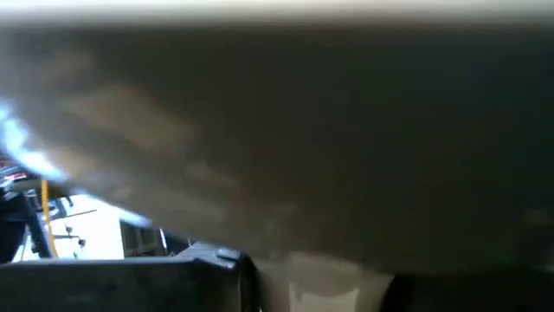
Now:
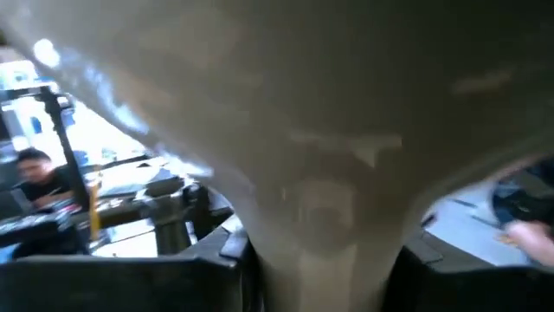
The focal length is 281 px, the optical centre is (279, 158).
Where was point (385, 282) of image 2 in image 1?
on the gripper
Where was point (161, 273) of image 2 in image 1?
on the gripper
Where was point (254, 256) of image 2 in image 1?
on the gripper
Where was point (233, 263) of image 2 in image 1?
on the gripper
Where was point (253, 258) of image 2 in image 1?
on the gripper
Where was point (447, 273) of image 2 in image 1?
on the gripper
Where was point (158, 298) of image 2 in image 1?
on the gripper
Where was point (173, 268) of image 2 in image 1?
on the gripper
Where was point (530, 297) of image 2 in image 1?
on the gripper
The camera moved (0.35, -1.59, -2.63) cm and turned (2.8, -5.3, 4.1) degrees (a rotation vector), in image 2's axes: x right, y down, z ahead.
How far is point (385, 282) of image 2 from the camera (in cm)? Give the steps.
Match in image 1: it moves with the camera, so can't triangulate
Estimated depth: about 6.8 cm
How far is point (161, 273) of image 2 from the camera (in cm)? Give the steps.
Match in image 1: it moves with the camera, so can't triangulate
Estimated depth: about 3.5 cm
